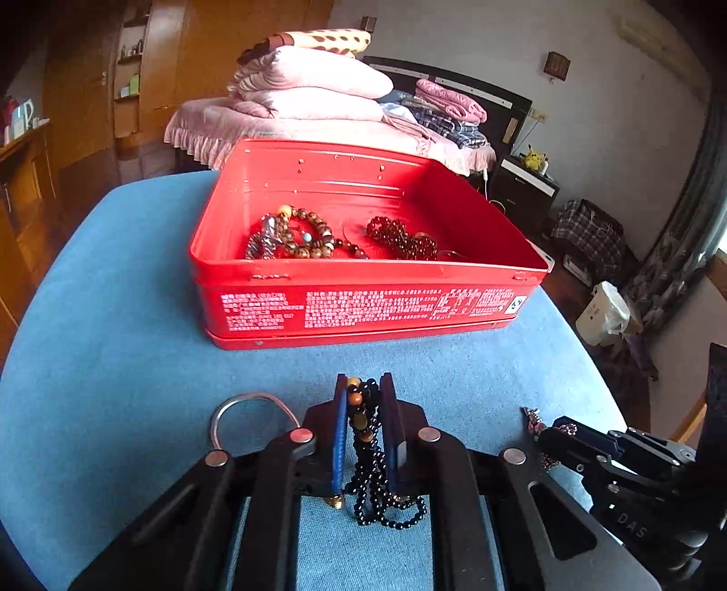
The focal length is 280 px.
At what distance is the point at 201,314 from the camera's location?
0.168 m

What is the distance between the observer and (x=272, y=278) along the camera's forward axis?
124mm

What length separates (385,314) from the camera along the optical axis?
167 millimetres

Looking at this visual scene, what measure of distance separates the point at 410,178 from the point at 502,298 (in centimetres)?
22.4

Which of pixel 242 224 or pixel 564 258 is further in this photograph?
pixel 564 258

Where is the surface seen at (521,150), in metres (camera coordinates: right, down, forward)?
(1.339, -1.346, 1.797)

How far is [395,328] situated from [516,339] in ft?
0.398

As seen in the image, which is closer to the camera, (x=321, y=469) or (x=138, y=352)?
(x=321, y=469)

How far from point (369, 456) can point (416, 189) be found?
332mm

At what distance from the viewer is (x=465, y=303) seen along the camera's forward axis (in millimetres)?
180

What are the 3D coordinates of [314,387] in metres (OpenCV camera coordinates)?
(-0.028, 0.044, 0.154)

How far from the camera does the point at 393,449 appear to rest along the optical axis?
7.4cm

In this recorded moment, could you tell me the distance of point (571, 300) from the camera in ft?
4.446

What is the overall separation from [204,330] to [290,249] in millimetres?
89

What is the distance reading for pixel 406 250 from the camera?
0.253 m

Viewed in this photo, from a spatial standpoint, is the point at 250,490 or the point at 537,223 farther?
the point at 537,223

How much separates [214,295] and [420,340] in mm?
137

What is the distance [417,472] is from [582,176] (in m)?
2.561

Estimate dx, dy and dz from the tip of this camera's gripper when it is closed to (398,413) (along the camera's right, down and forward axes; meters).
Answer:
(0.012, 0.000, -0.042)

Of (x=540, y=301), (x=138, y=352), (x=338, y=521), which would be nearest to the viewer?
(x=338, y=521)

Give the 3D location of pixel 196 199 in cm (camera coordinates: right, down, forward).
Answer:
(-19.4, -12.7, 26.4)

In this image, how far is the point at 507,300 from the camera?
7.63 inches

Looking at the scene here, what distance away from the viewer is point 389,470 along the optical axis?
71 mm

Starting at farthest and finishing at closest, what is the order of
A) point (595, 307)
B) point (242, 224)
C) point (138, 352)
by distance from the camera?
1. point (595, 307)
2. point (242, 224)
3. point (138, 352)

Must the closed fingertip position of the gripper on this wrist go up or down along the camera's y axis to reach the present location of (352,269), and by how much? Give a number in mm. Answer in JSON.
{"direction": "up", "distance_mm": 54}

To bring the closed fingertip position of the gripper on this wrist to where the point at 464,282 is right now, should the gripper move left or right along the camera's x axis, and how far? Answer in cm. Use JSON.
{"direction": "right", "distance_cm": 6.2}

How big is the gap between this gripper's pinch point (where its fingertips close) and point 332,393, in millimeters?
32
